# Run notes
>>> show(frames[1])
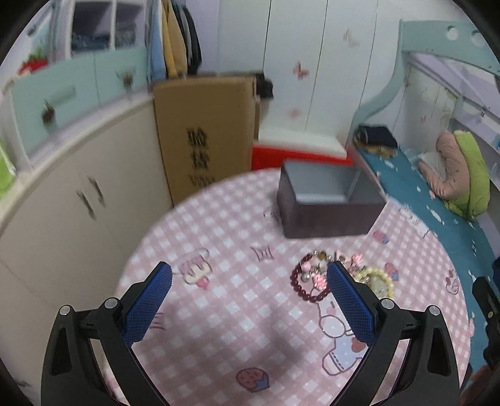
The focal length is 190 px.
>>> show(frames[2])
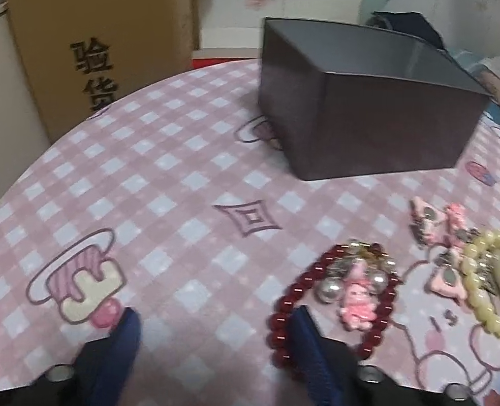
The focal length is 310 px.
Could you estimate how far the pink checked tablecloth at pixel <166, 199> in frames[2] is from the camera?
Somewhere near 6.4 inches.
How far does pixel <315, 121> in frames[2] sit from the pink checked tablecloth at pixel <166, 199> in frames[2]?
They're about 3.4 inches apart.
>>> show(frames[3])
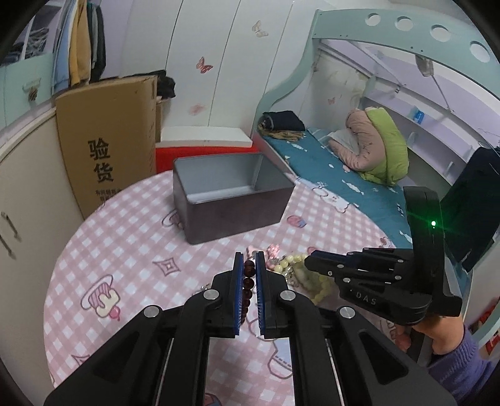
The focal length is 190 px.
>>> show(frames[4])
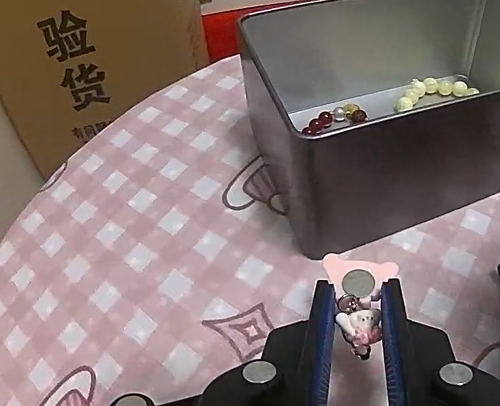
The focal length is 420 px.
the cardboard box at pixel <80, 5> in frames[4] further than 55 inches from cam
no
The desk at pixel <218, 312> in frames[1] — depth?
Somewhere near 7.2 inches.
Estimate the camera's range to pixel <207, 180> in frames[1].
39.4 inches or so.
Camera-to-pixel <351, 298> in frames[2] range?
5.0 inches or so.
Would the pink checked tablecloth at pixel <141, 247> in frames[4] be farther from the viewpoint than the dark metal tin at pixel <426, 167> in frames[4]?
yes
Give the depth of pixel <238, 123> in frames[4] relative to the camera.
9.4 inches or so.
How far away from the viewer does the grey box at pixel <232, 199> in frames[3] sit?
It's roughly 8.1 inches from the lens.
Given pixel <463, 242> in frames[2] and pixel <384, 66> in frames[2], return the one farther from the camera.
That's pixel <384, 66> in frames[2].
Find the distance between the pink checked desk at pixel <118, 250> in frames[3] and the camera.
The depth is 7.5 inches.
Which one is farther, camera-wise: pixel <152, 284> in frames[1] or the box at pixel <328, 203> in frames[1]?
the box at pixel <328, 203> in frames[1]
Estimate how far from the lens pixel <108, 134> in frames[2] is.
Its depth is about 7.9 inches.
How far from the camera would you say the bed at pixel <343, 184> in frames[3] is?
The depth is 43.8 inches.
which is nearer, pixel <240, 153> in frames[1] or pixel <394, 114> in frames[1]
Going with pixel <240, 153> in frames[1].
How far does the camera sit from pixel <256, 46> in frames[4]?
It's about 7.7 inches away.
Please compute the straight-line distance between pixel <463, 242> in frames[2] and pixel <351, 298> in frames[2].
The distance is about 3.5 inches.
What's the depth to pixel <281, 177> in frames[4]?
That's 6.8 inches.
